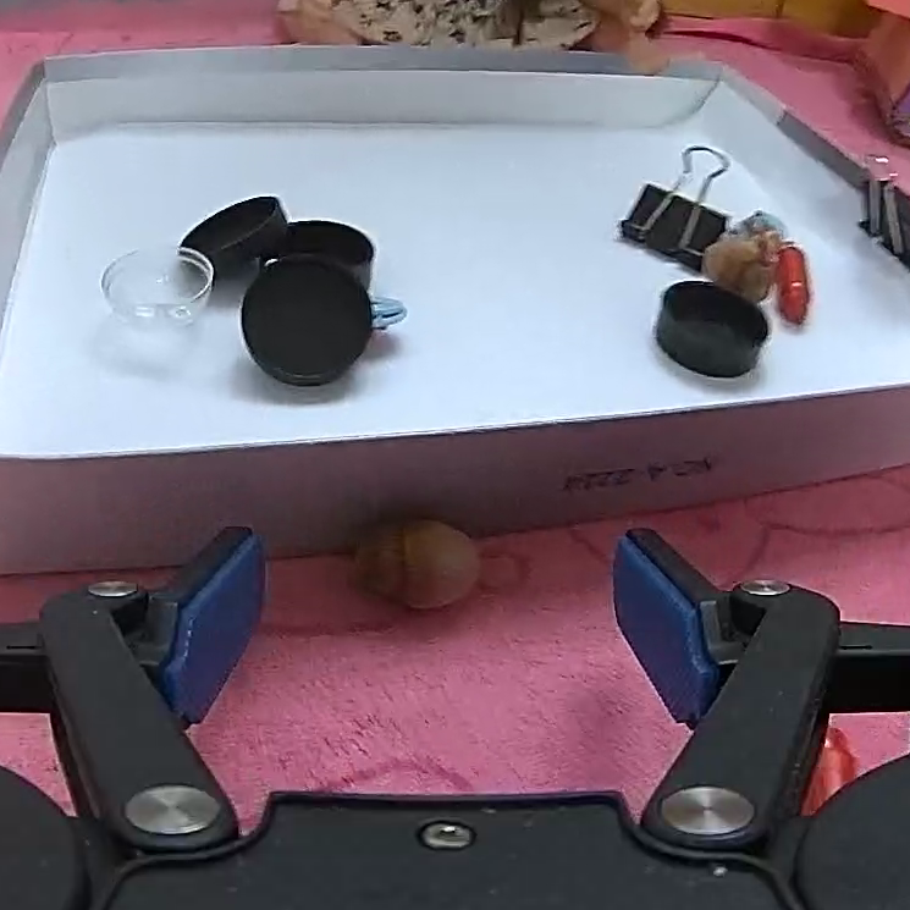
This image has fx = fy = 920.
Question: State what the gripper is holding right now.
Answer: Nothing; its jaws are open

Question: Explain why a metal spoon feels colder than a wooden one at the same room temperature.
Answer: Metal conducts heat away from your hand faster than wood does.

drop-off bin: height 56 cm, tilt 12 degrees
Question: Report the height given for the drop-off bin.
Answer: The height given for the drop-off bin is 56 cm.

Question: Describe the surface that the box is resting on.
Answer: A pink, fabric-like surface

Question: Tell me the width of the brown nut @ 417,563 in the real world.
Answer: about 2.6 centimeters

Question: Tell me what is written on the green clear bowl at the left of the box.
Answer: The bowl at the left is colourless and transparent, not green, and no writing can be seen on it.

